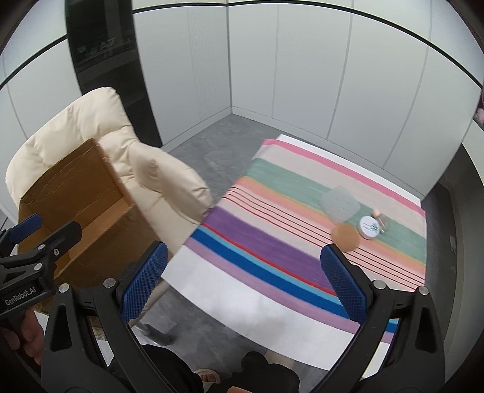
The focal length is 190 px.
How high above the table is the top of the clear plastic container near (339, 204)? roughly 2.5 cm
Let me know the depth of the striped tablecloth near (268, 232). roughly 36.8 cm
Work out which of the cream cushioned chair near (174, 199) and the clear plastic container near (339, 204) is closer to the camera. the clear plastic container
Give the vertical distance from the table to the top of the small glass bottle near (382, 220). roughly 1.9 cm
